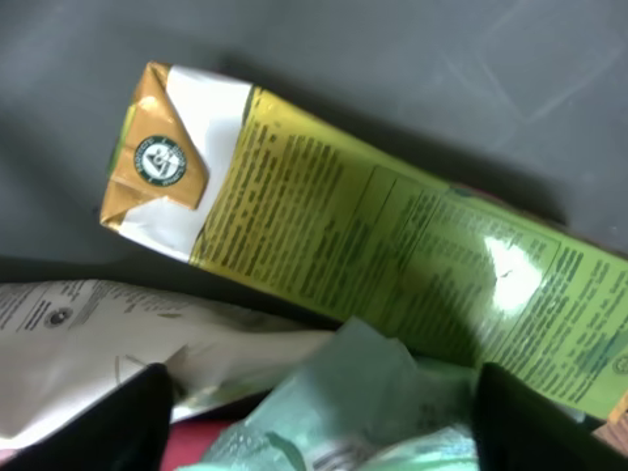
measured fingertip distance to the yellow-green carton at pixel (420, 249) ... 4 centimetres.
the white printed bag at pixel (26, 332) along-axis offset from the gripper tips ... 3 centimetres.
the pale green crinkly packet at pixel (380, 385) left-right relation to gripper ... Right.
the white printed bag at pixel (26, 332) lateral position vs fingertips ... Left by 8 centimetres.
